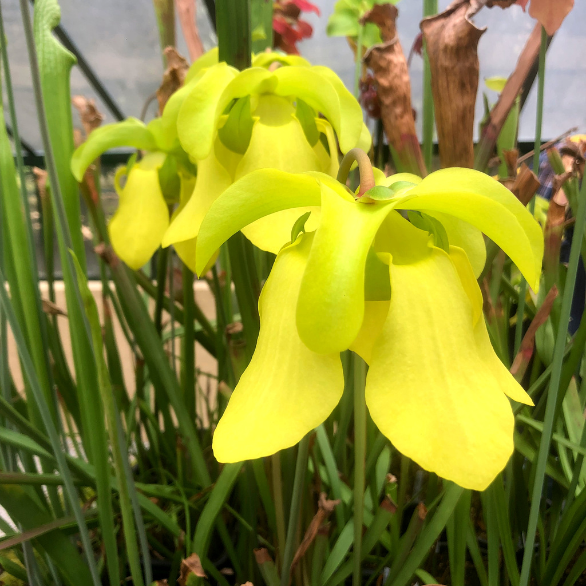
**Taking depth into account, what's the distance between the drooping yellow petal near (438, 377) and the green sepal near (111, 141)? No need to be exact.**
Approximately 15 cm

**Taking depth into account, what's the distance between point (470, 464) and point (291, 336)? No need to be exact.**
Approximately 5 cm

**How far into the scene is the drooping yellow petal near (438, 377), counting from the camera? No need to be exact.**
Approximately 11 cm

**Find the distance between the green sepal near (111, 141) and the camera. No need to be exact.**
Approximately 20 cm

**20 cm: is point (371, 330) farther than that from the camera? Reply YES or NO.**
NO

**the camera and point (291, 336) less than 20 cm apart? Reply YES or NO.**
YES

